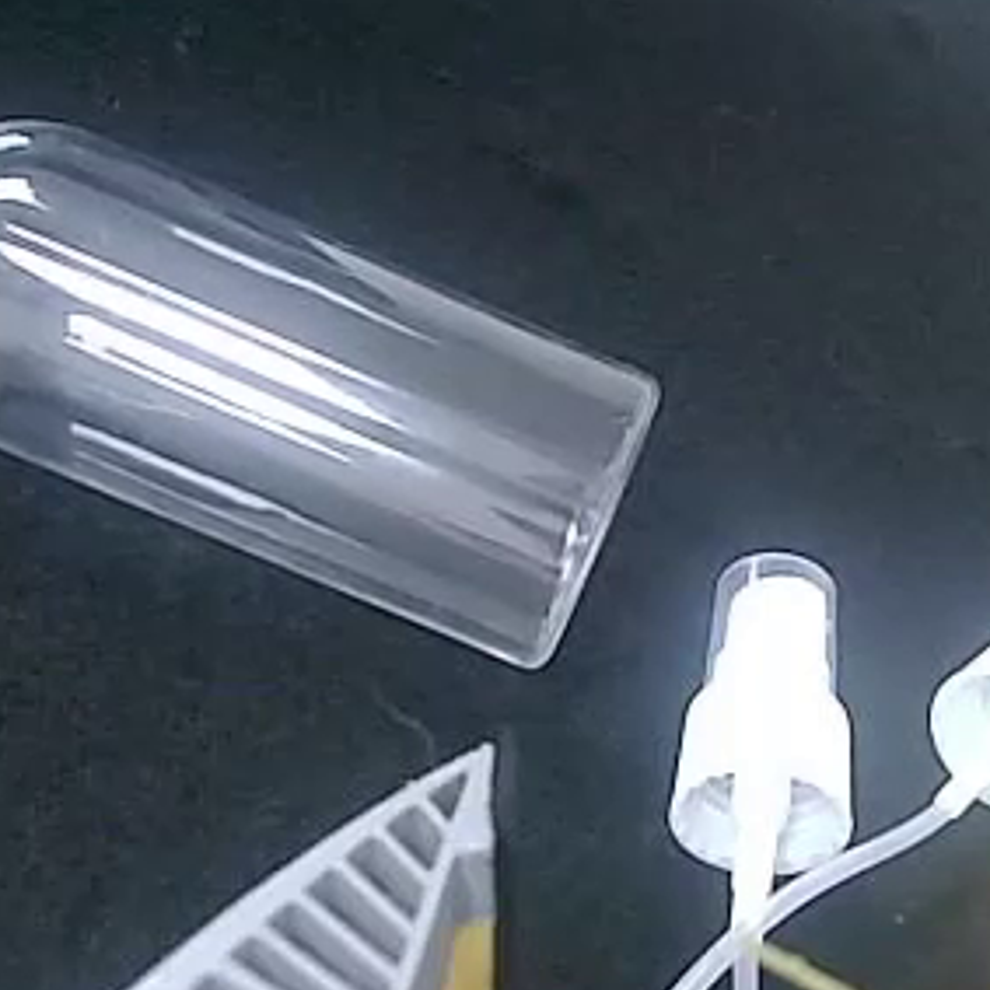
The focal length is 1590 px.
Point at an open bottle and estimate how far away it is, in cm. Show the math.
Location: (250, 397)
Opposite edges: (119, 498), (243, 201)
Apparent span = sqrt((243 - 119)^2 + (498 - 201)^2) = 322 px
Physical span: about 4.5 cm
Depth = focal length * physical span / apparent span = 1590 * 4.5 / 322 = 22.2 cm
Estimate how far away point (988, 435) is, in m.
0.29
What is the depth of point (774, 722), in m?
0.21
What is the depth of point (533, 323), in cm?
27.4
